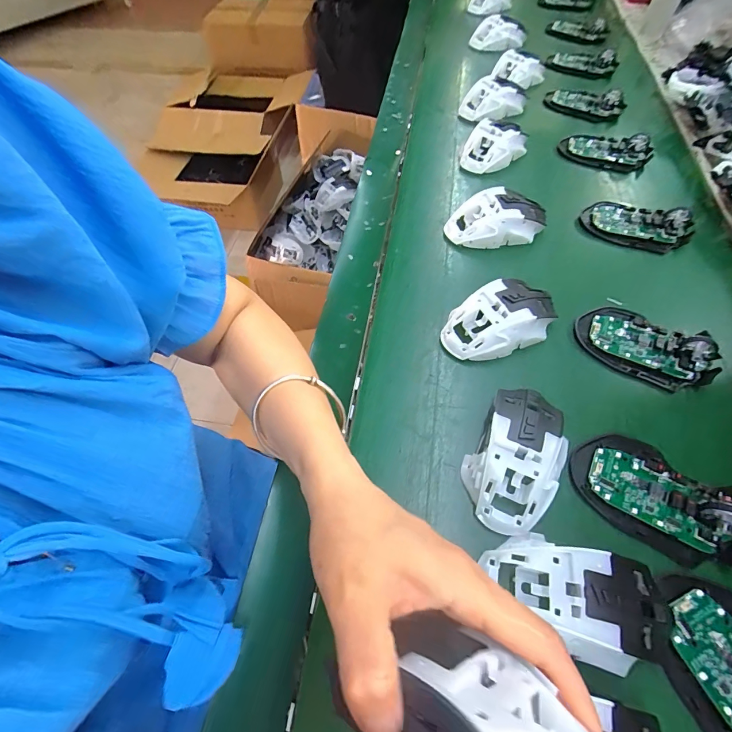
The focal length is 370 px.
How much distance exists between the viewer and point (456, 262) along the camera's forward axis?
42.6 centimetres

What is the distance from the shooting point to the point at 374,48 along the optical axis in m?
1.015

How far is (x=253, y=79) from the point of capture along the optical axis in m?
1.754

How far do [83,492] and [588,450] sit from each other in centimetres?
33.9

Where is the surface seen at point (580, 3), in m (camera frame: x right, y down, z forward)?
(0.468, -0.792, 0.814)

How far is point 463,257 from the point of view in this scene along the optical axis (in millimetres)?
433

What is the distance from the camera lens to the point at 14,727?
0.504ft

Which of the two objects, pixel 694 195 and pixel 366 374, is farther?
pixel 694 195

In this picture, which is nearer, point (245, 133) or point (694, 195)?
point (694, 195)

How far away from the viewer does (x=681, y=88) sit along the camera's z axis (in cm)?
56.4

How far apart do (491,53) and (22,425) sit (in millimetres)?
889

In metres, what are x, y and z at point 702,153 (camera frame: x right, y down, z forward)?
(0.468, -0.296, 0.519)

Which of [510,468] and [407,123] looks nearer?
[510,468]

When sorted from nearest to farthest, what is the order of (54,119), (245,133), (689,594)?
(54,119) → (689,594) → (245,133)

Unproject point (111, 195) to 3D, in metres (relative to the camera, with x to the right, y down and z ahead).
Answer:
(-0.123, -0.083, 0.180)

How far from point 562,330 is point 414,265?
0.560ft

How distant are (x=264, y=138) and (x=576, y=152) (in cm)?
151.5

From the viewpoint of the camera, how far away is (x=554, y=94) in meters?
0.596

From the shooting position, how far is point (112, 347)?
19.6 centimetres

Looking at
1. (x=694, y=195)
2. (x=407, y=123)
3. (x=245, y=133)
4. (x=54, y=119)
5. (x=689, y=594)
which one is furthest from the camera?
(x=245, y=133)

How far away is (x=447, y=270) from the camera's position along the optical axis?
42.2cm

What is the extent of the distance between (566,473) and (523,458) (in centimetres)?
5.3

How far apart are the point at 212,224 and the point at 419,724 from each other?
0.281m
